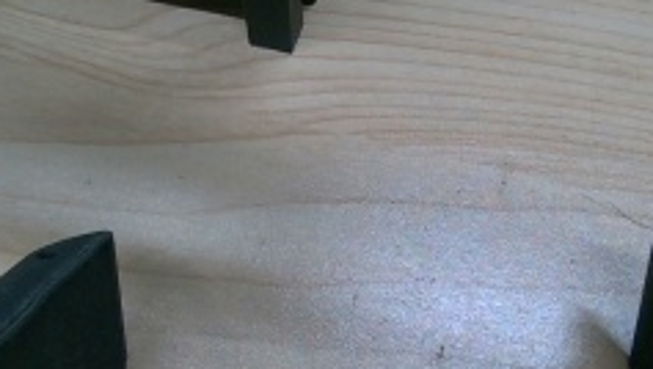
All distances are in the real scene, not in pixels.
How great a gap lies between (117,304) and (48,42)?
0.311 feet

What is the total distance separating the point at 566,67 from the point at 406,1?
45mm

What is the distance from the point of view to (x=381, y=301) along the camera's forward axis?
12.9cm

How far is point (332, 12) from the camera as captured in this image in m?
0.163

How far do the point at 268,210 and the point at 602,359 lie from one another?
0.078 meters

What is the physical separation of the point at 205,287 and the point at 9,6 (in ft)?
0.337

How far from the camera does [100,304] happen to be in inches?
3.53

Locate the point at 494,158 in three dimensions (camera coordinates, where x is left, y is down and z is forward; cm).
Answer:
(-4.0, -0.6, 14.2)

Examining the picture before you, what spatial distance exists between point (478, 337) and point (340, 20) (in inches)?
3.49

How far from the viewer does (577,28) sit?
15.8 centimetres

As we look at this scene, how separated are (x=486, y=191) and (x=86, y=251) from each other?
0.089 metres

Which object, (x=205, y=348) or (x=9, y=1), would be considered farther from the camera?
(x=9, y=1)

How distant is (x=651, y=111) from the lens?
0.479 ft

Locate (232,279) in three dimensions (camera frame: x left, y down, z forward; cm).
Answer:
(2.1, 2.1, 13.2)

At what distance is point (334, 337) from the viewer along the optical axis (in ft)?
0.412

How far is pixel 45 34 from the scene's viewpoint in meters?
0.164

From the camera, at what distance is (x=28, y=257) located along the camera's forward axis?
83 millimetres

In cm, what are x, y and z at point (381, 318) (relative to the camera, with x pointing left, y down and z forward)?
(-1.2, 2.9, 12.7)

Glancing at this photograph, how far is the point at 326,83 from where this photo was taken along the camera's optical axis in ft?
0.501
